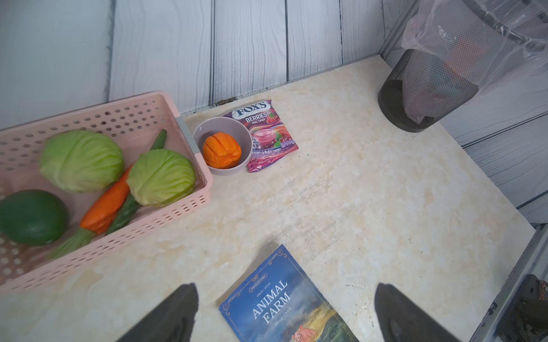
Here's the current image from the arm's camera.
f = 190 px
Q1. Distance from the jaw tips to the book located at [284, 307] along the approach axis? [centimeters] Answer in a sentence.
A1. Ignoring sideways offset, the book located at [284, 307] is ahead of the fingertips along the tool axis by 13.2 cm.

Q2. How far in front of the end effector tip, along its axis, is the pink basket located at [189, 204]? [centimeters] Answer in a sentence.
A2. Along the tool axis, the pink basket located at [189, 204] sits beyond the tool tip by 20.7 cm.

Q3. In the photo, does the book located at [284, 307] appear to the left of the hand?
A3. No.

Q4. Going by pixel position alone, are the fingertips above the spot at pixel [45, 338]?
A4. Yes.

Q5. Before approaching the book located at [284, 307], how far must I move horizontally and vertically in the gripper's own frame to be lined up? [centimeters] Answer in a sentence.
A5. The sideways and vertical offset from the gripper's axis to the book located at [284, 307] is 1.4 cm right and 24.9 cm down.

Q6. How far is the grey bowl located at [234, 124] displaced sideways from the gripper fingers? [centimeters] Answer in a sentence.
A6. Compared with the fingertips, the grey bowl located at [234, 124] sits off to the side by 8.7 cm left.

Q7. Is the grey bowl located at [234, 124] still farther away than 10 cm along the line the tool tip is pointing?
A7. Yes.

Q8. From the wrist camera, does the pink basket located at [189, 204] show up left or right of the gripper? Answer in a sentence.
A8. To reach the pink basket located at [189, 204], the hand has to go left.

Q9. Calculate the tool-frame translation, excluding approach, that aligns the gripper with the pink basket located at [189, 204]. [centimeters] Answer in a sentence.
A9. To line the gripper up with the pink basket located at [189, 204] in its own frame, it should move 14.7 cm left and 10.4 cm down.

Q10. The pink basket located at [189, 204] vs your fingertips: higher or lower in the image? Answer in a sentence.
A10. The pink basket located at [189, 204] is higher in the image.

